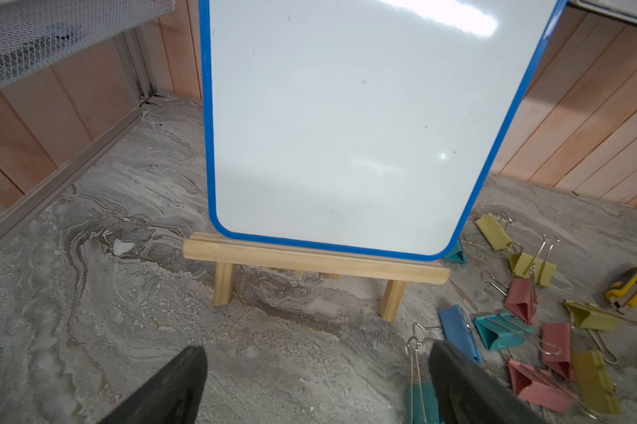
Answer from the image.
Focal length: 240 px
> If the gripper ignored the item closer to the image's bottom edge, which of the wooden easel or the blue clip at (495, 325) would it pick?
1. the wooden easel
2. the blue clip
1
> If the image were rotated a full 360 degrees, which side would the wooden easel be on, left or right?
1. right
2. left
2
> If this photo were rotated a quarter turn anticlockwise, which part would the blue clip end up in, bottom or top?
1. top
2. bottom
1
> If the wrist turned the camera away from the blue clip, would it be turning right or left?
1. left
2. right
1
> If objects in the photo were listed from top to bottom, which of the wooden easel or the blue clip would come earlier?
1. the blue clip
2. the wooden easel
2
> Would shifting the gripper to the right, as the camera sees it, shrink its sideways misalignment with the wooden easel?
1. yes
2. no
2
